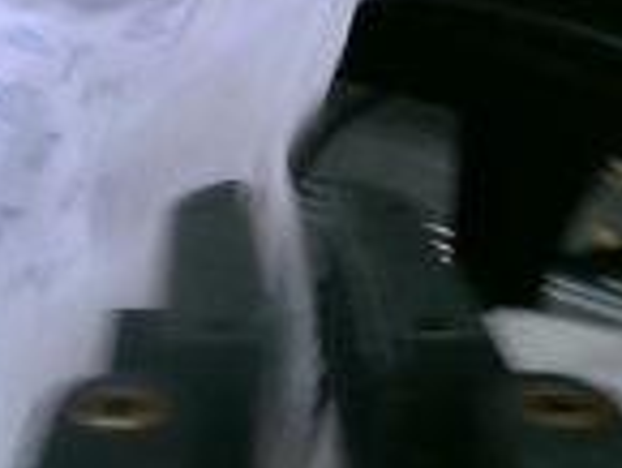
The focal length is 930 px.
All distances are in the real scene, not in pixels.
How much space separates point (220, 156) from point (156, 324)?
4.7 centimetres

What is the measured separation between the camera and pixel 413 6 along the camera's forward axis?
0.474 meters

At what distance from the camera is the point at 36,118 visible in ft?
1.234

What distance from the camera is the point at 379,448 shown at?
0.078 metres

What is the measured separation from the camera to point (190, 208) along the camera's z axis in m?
0.103

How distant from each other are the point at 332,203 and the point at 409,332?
0.029 metres

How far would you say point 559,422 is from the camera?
7.1 centimetres

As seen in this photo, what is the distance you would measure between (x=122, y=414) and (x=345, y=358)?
0.96 inches

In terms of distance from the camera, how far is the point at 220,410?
0.077 metres

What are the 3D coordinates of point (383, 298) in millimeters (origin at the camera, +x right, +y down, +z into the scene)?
(6, 6, 85)

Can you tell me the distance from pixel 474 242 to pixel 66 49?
0.957 ft

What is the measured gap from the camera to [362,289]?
0.087m

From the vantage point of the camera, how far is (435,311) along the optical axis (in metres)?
0.083

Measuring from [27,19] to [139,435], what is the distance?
404mm

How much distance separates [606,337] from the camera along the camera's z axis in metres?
0.435

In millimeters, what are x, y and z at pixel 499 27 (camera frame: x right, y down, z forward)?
(93, -103, 476)

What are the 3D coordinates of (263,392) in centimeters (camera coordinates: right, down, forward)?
(-0.4, 1.4, 8.0)
